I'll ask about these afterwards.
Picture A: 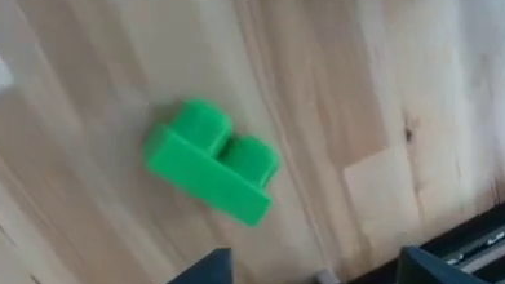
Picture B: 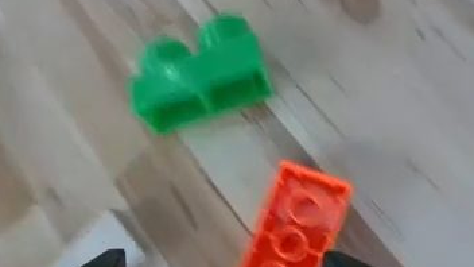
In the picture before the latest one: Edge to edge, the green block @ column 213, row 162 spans 0.06 metres.
